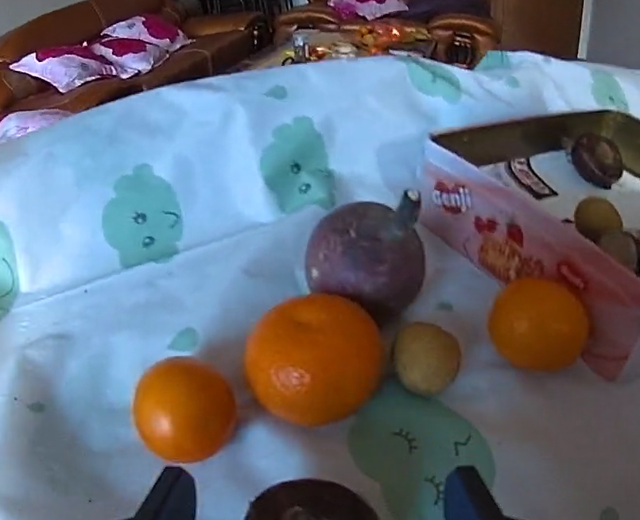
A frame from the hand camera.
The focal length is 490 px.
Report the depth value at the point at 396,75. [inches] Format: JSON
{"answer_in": 12.0}
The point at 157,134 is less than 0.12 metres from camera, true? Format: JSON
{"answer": false}
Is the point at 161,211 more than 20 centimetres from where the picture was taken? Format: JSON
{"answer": true}
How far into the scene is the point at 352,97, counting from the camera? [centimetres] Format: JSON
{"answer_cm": 28.9}
